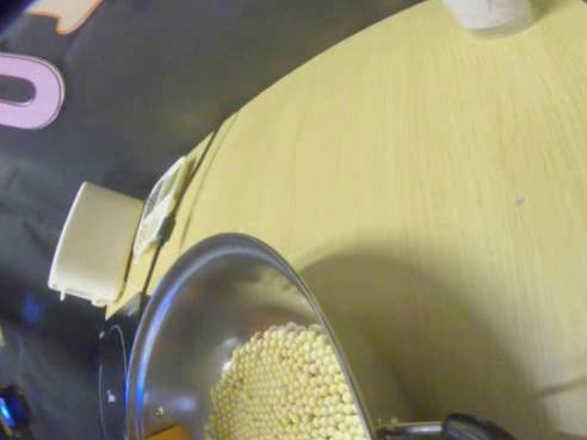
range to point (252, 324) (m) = 0.261
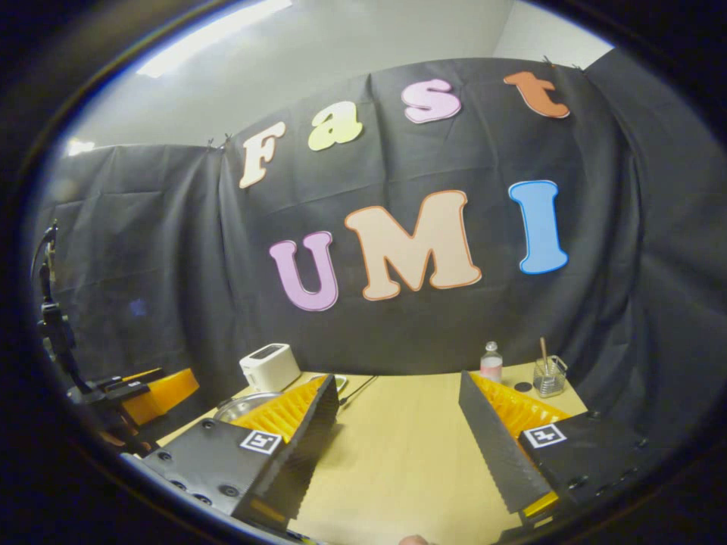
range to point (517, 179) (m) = 0.560
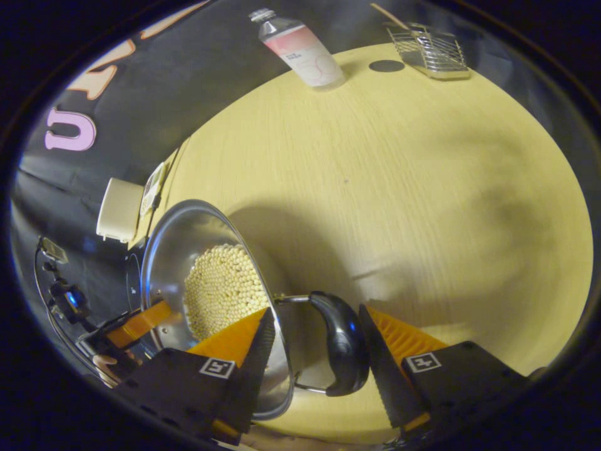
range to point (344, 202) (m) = 0.180
